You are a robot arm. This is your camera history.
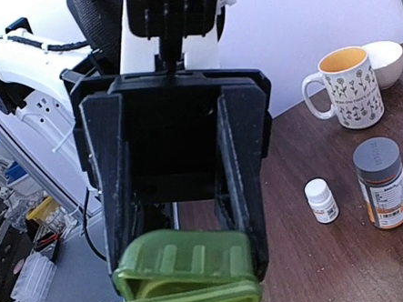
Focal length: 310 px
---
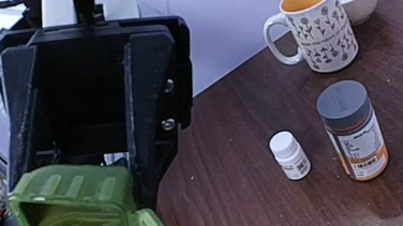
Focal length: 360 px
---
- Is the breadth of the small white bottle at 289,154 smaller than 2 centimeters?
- no
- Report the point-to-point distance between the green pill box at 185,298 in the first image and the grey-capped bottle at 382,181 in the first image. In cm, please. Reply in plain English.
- That's roughly 28 centimeters.
